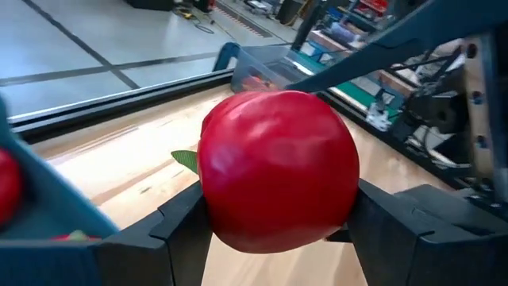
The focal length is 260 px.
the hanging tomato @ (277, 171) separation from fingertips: 0.033 m.
